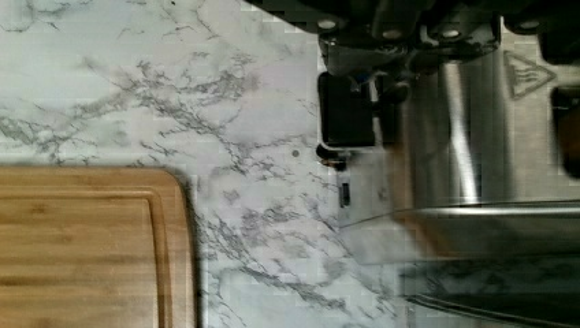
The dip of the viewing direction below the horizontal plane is 78°.
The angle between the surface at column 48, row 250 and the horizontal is 1°.
